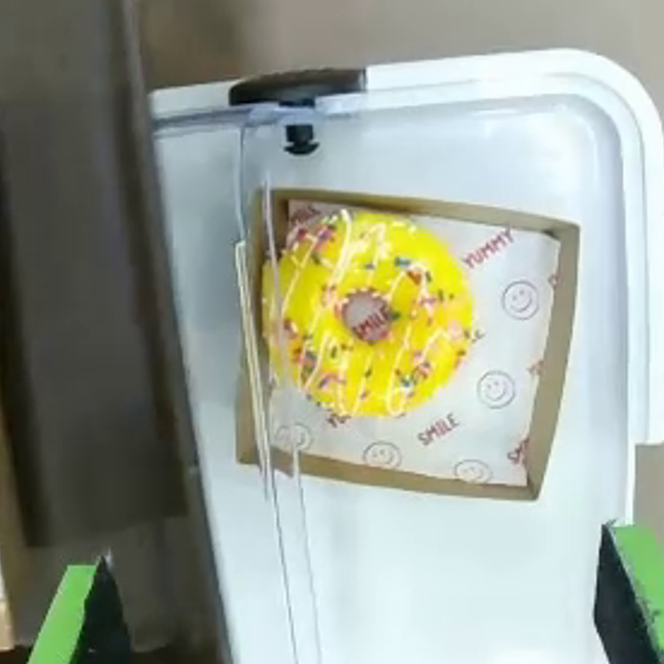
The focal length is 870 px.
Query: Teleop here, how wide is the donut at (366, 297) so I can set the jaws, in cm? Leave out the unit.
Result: 9.2
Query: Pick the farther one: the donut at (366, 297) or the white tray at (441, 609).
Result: white tray
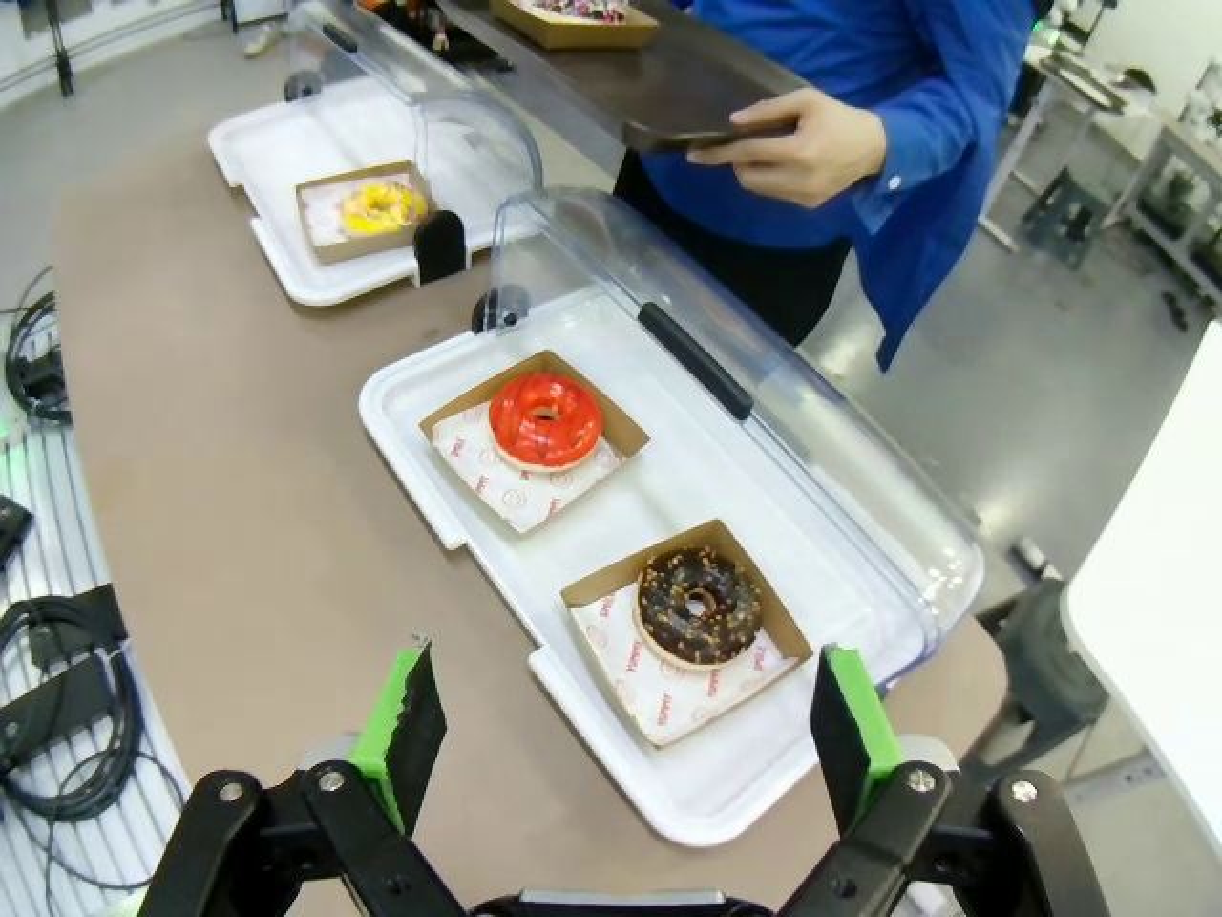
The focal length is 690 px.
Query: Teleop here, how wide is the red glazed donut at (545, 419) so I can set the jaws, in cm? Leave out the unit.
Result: 8.7
